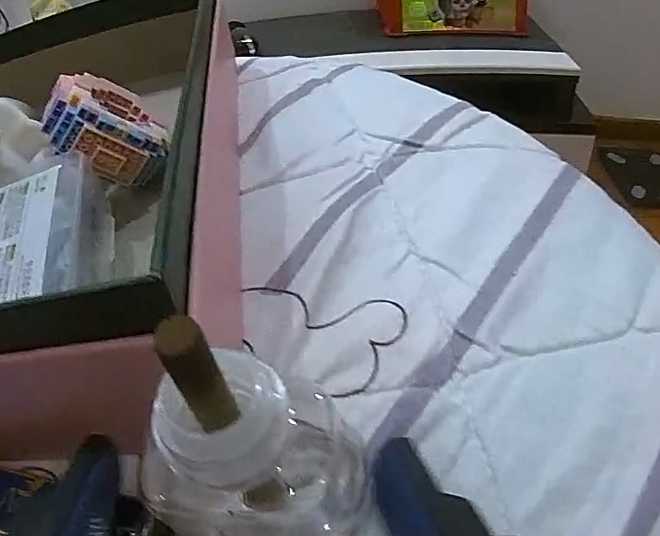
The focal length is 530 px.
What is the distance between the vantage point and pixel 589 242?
0.167 metres

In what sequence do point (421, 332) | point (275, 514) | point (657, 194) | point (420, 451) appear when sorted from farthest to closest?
point (657, 194) → point (421, 332) → point (420, 451) → point (275, 514)

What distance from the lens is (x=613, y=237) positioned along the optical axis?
0.556ft

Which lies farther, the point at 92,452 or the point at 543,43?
the point at 543,43

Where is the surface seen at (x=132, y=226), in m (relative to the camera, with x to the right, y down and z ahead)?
(-0.072, -0.016, 0.186)

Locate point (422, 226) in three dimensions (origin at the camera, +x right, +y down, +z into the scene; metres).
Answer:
(0.031, -0.014, 0.174)

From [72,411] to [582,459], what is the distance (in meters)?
0.123

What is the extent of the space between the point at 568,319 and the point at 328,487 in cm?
8.7

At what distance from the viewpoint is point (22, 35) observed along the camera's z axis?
0.819 ft

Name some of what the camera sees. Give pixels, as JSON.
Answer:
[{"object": "glass bottle", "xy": [256, 483]}]

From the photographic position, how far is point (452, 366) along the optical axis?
13.7 centimetres

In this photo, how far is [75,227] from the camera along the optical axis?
13.9cm

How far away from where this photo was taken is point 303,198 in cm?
19.0

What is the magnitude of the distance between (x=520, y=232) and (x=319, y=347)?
0.079 metres

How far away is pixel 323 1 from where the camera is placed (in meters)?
1.206

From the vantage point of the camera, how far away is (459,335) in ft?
0.471

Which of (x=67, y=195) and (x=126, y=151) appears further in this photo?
(x=126, y=151)
